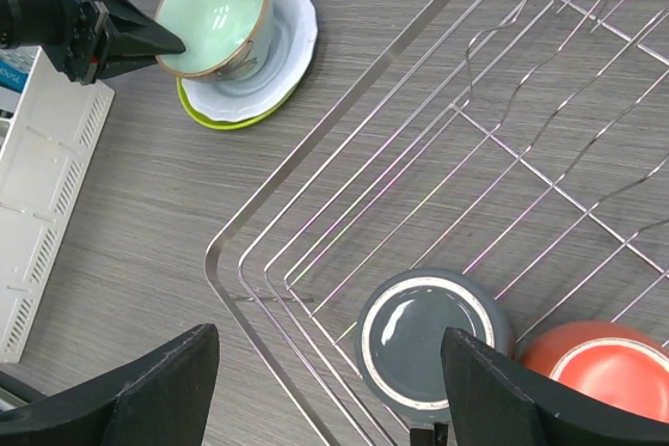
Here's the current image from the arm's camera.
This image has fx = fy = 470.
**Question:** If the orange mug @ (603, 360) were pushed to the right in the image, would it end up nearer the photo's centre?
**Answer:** no

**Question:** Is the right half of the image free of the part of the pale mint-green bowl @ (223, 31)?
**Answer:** yes

